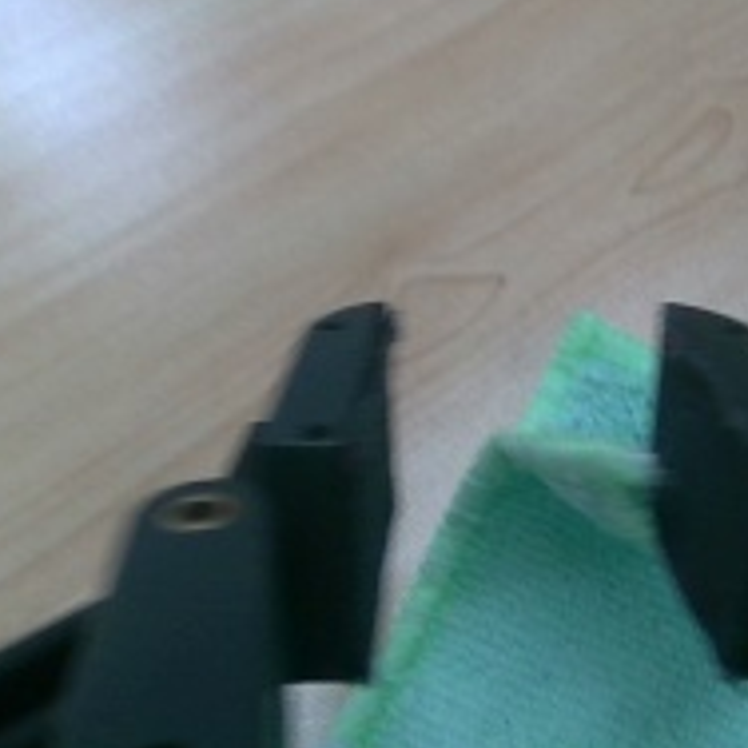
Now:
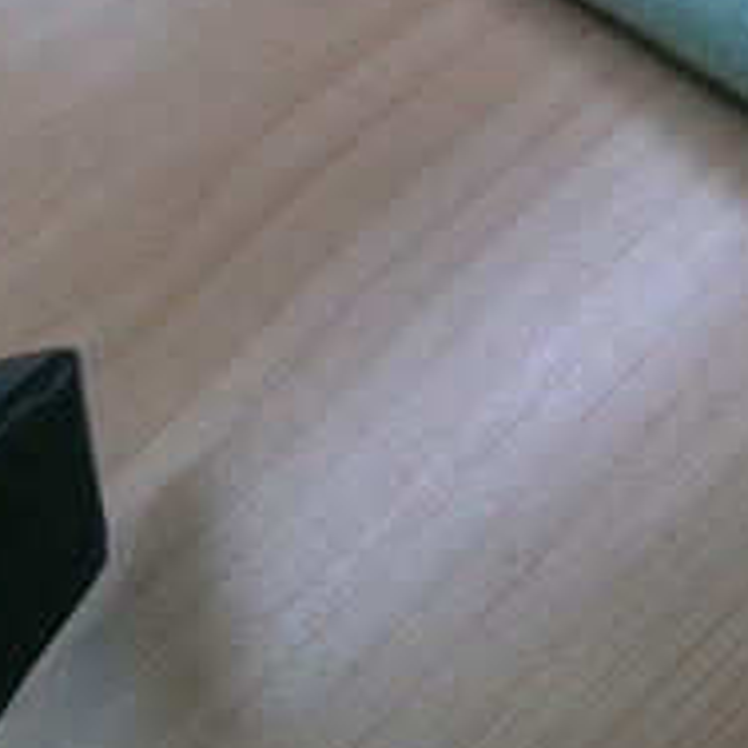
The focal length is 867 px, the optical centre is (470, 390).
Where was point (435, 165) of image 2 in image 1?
out of view
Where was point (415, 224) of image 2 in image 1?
out of view
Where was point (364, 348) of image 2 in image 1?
out of view
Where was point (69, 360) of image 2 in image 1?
on the gripper
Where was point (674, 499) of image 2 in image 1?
out of view
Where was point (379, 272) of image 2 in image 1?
out of view
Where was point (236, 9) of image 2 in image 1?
out of view
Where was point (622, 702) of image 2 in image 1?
out of view
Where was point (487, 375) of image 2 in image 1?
out of view
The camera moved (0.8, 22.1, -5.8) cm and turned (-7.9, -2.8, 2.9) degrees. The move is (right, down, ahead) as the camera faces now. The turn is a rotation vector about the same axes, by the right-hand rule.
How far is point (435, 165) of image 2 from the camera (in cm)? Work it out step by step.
In image 1: out of view, so can't triangulate
Depth by eye ≈ 12.6 cm
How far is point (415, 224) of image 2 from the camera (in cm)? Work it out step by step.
In image 1: out of view, so can't triangulate
Depth by eye ≈ 12.2 cm
